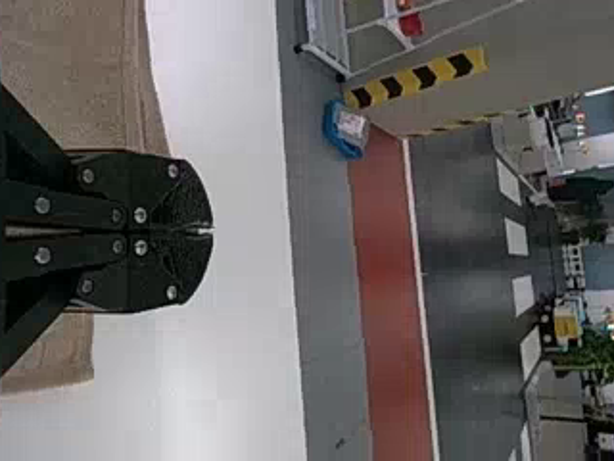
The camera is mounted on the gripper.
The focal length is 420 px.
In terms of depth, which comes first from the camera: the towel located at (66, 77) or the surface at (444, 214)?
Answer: towel located at (66, 77)
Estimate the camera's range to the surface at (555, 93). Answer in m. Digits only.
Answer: 2.270
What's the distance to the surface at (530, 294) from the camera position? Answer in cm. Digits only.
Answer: 720.7
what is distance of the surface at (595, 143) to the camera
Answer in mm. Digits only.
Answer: 11526
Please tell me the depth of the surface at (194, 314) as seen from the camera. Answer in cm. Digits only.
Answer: 42.4
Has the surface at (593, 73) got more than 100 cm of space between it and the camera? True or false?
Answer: true
